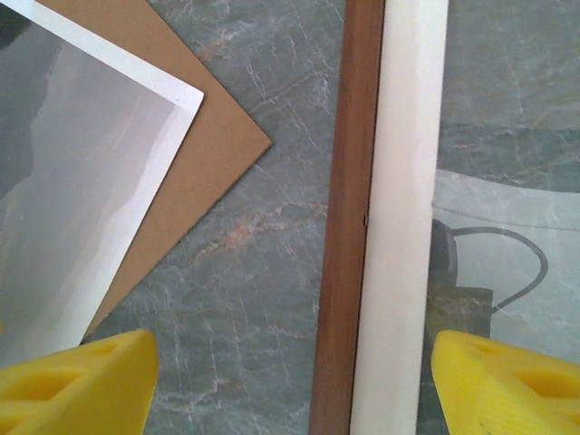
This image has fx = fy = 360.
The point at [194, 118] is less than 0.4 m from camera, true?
Yes
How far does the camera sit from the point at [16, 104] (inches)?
9 in
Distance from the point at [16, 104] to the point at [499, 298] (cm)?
30 cm
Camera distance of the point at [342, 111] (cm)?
15 cm
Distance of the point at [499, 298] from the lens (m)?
0.13 m
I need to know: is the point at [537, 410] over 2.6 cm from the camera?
Yes
